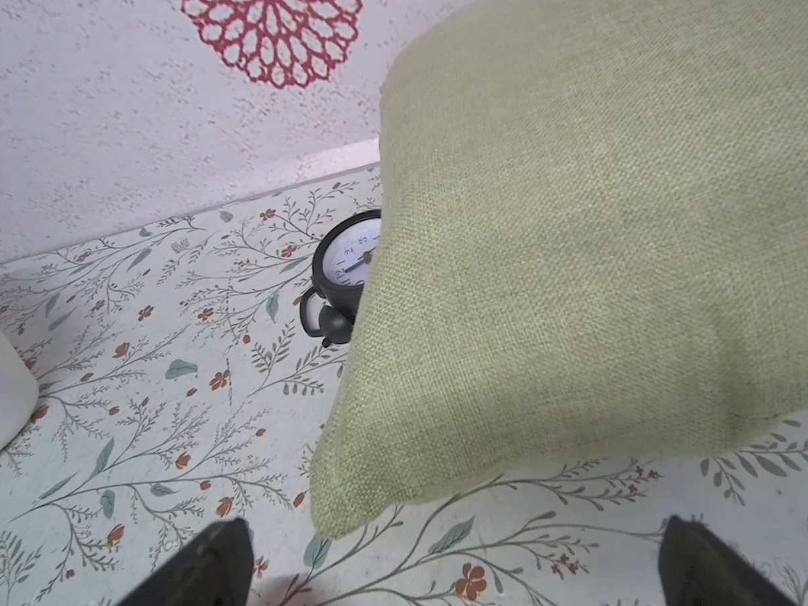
[request] The green pillow @ (x=741, y=158) remains still. In the picture, must the alarm clock travel down or up to get to it?
[reply] up
[request] Toward the green pillow @ (x=741, y=158): does the alarm clock go closer to the camera or farther from the camera?
[reply] closer
[request] If the alarm clock stays put, which way does the green pillow @ (x=741, y=158) go to reach it, right or left?
[reply] left
